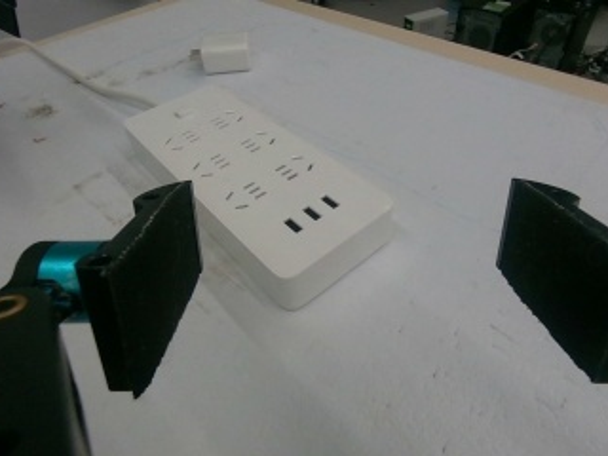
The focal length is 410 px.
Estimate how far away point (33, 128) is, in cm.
38.3
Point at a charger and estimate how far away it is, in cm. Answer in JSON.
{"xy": [223, 52], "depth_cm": 42.3}
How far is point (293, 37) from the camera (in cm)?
50.1
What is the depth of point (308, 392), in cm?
19.6
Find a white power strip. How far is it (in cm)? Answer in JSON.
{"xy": [291, 211], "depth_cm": 24.1}
